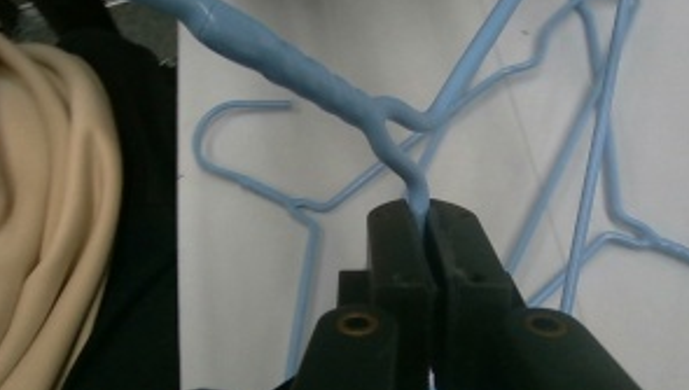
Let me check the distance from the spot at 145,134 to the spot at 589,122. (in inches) about 13.2 inches
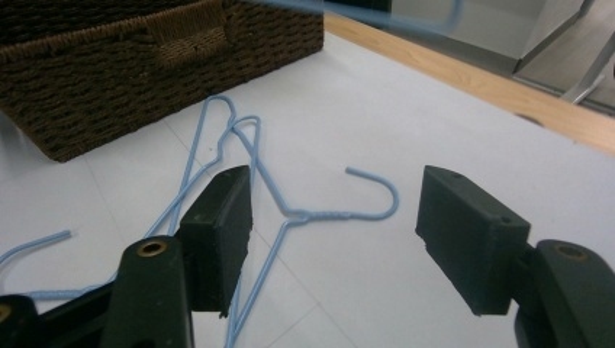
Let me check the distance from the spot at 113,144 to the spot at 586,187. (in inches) about 18.5 inches
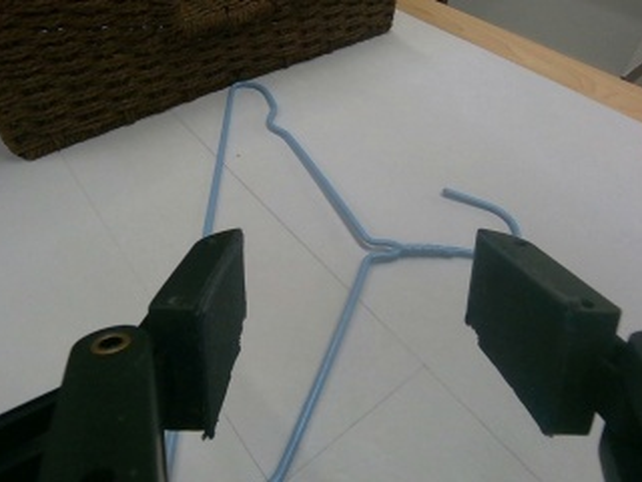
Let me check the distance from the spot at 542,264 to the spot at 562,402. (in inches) about 1.0 inches
